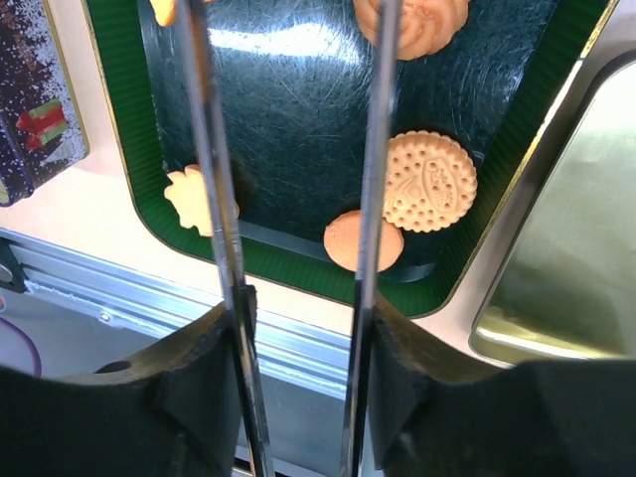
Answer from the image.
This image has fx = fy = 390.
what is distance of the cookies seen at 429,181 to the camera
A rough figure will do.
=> roughly 169 millimetres
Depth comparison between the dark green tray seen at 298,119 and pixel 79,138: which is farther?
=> pixel 79,138
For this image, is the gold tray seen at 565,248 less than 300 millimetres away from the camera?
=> yep
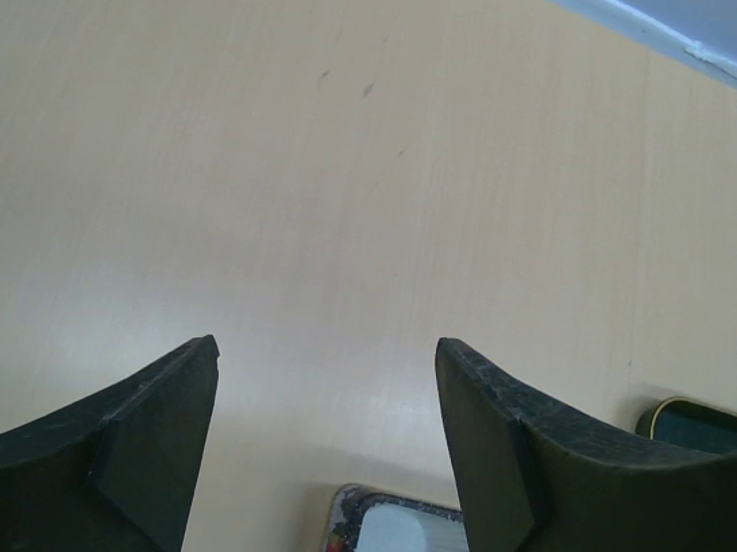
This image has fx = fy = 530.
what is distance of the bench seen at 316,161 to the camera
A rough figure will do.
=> roughly 368 millimetres
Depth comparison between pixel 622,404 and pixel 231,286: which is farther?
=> pixel 622,404
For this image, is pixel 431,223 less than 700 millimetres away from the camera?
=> yep
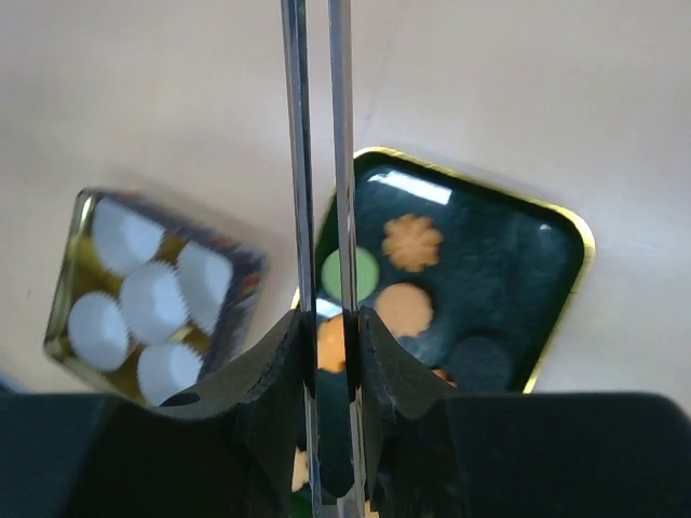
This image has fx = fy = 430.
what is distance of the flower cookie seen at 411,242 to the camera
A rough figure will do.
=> roughly 313 millimetres
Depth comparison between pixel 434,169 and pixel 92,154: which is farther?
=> pixel 92,154
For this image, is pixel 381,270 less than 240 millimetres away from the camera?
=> nope
